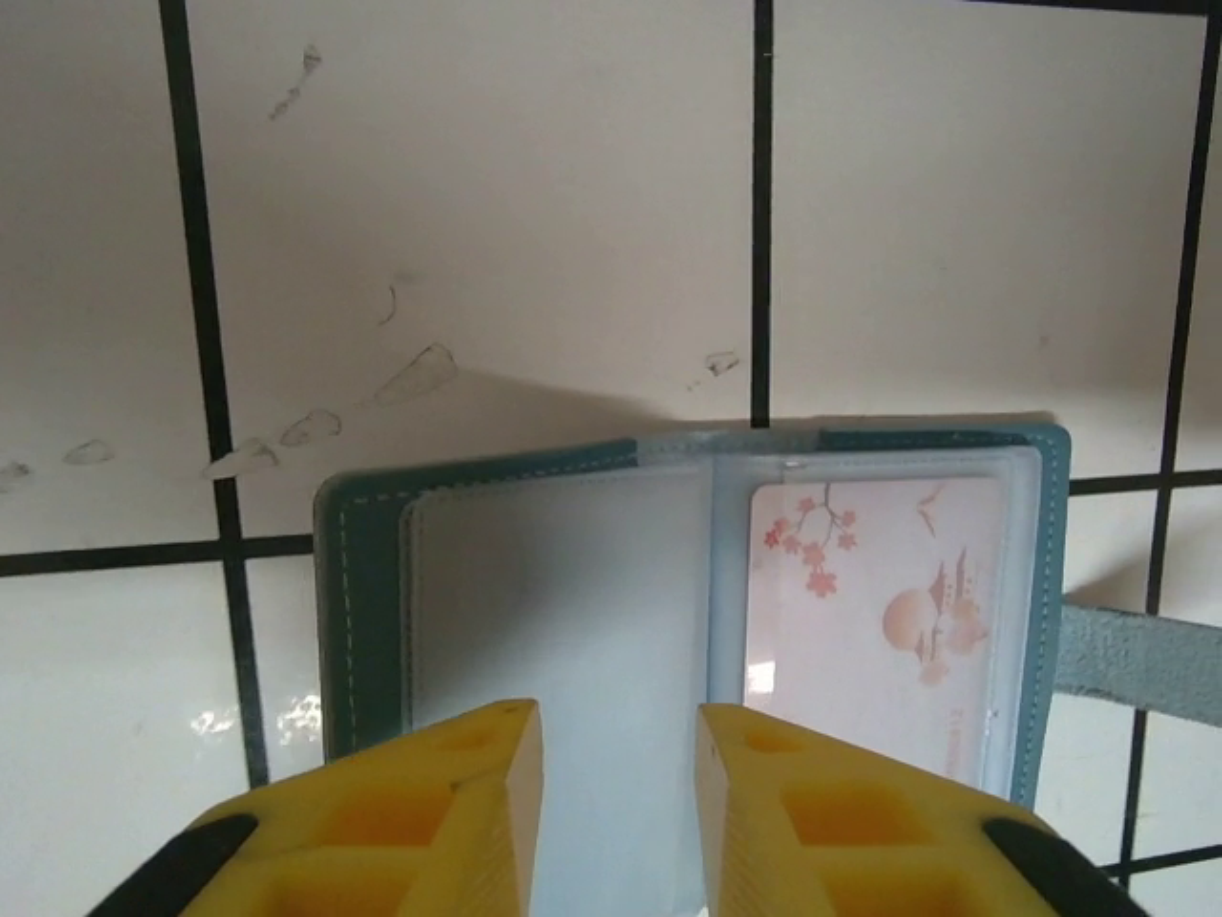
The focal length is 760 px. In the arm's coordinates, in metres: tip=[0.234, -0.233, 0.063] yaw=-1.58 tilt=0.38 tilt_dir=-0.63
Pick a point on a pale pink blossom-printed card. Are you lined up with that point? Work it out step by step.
Pale pink blossom-printed card: pixel (879, 612)
Going straight down, the gripper lands at: (563, 622)
Error right in the image ≈ 0.065 m
Error up in the image ≈ -0.004 m
Image right, in the arm's axes = (cos(yaw), sin(yaw)) = (cos(-1.58), sin(-1.58)) = (-0.009, -1.000)
Image up, in the arm's axes = (-sin(yaw), cos(yaw)) = (1.000, -0.009)
Move = error right × image right + error up × image up = 0.065 × (-0.009, -1.000) + (-0.004) × (1.000, -0.009) = (-0.005, -0.065) m
New position = tip + move = (0.234, -0.233) + (-0.005, -0.065) = (0.229, -0.298) m
Distance to move = √((-0.005)² + (-0.065)²) = 0.065 m
Lined up (within 0.02 m)? 0.065 ≥ 0.02, so no
